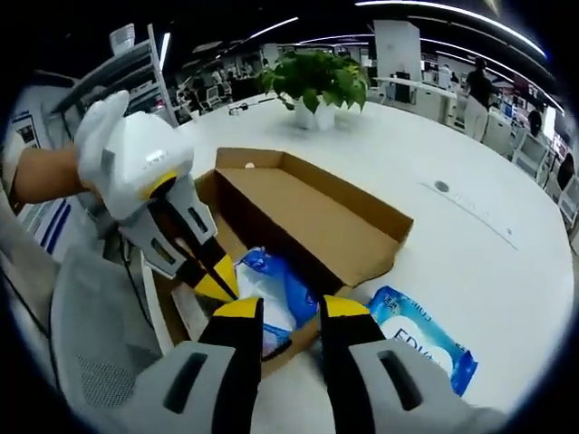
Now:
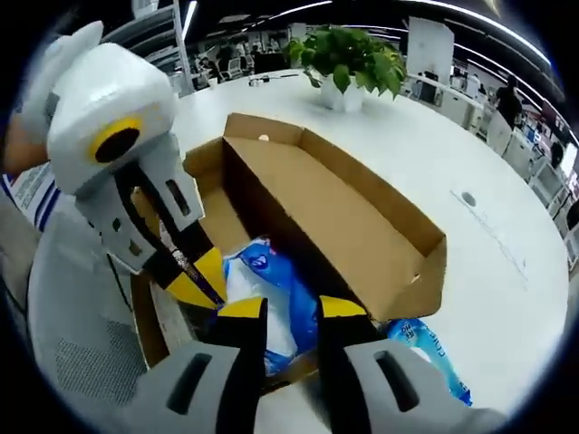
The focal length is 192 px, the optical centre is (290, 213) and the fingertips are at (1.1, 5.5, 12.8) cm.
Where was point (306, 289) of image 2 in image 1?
[298, 279]
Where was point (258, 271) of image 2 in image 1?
[259, 270]
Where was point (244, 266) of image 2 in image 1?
[247, 268]
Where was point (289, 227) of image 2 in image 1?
[280, 236]
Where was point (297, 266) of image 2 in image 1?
[290, 264]
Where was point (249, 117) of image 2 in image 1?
[235, 149]
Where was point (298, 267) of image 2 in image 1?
[290, 265]
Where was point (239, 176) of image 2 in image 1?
[232, 199]
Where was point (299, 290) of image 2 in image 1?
[292, 281]
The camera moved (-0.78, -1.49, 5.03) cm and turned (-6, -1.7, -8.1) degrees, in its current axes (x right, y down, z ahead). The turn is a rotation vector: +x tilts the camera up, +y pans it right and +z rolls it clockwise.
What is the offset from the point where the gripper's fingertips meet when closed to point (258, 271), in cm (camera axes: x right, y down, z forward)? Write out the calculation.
Same point in image 1: (259, 270)
Lens distortion: small
Corrected for the turn = (259, 270) rotated by (6, 1.7, 8.1) degrees = (259, 244)
Shift in y = 244 - 271 = -27 px
Pixels from centre = 244 - 213 = 31 px
Depth = (focal length × move down - pixels from centre × move ahead) / shift = (192 × (-1.49) - 31 × 5.03) / (-27) = (-286.08 - 155.93) / (-27) = -442.01 / (-27) = 16.4 cm
Right of the camera ≈ -2.9 cm
Down from the camera ≈ 5.1 cm
From the fingertips = (right, down, depth) - fingertips = (-2.9, 5.1, 16.4) - (1.1, 5.5, 12.8) = (-4.0, -0.4, 3.6) cm
Between the fingers? no
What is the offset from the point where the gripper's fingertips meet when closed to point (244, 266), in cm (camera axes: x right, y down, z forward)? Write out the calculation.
Same point in image 1: (247, 268)
Lens distortion: small
Corrected for the turn = (247, 268) rotated by (6, 1.7, 8.1) degrees = (248, 241)
Shift in y = 241 - 266 = -25 px
Pixels from centre = 241 - 213 = 28 px
Depth = (focal length × move down - pixels from centre × move ahead) / shift = (192 × (-1.49) - 28 × 5.03) / (-25) = (-286.08 - 140.84) / (-25) = -426.92 / (-25) = 17.1 cm
Right of the camera ≈ -4.4 cm
Down from the camera ≈ 5.0 cm
From the fingertips = (right, down, depth) - fingertips = (-4.4, 5.0, 17.1) - (1.1, 5.5, 12.8) = (-5.5, -0.5, 4.3) cm
Between the fingers? no
